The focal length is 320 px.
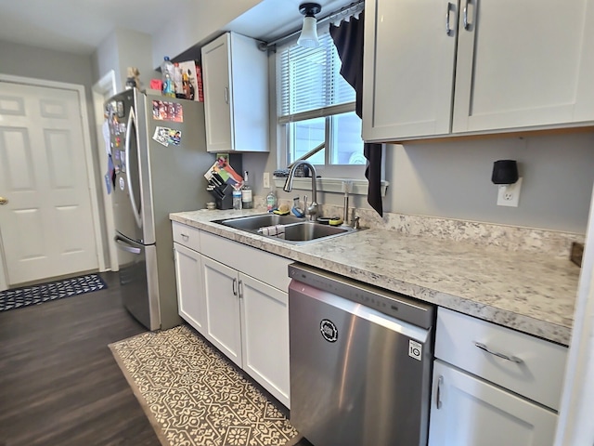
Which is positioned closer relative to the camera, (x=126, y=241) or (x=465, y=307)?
(x=465, y=307)

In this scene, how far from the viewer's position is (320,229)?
1851 mm

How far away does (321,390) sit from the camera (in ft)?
4.06

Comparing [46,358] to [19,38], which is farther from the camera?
[19,38]

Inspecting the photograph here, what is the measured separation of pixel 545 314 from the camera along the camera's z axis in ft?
2.38

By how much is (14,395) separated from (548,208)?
2.71m

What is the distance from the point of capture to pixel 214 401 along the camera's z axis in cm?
168

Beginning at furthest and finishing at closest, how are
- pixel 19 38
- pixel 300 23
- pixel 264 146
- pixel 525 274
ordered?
1. pixel 19 38
2. pixel 264 146
3. pixel 300 23
4. pixel 525 274

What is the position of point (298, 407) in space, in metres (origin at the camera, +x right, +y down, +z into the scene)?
(0.01, 0.80, 1.38)

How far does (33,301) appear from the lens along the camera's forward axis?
2.94m

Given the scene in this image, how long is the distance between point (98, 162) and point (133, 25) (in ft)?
5.30

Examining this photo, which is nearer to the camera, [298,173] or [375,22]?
[375,22]

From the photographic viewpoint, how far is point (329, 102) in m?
1.98

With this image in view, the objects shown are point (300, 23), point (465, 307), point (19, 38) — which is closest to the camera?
point (465, 307)

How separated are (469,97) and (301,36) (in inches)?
39.6

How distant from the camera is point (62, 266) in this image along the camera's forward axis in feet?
11.6

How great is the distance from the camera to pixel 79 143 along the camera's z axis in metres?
3.50

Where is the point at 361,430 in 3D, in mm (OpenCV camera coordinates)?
(222, 715, 1097)

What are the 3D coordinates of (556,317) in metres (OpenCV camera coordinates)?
(0.58, 0.21, 0.71)

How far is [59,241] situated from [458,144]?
156 inches

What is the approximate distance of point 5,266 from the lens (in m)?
3.21

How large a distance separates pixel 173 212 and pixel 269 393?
4.58ft

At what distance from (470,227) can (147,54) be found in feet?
10.0
